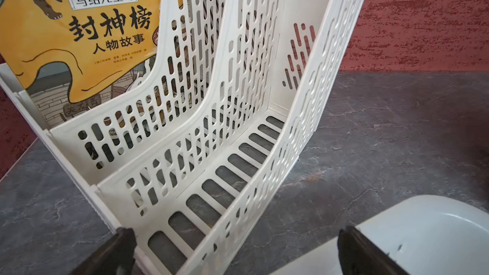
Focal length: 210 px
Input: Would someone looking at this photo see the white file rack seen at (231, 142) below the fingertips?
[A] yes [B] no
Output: B
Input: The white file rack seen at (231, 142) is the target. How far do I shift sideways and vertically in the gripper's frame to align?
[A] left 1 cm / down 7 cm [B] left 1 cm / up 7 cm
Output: A
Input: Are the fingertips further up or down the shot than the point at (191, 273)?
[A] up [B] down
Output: A
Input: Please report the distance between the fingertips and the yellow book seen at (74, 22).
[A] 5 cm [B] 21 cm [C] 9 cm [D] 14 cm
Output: B
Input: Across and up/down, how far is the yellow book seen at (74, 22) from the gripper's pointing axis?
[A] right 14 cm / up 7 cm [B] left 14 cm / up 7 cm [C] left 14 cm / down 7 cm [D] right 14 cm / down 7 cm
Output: B
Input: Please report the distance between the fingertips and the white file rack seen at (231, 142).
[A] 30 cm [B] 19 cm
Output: B
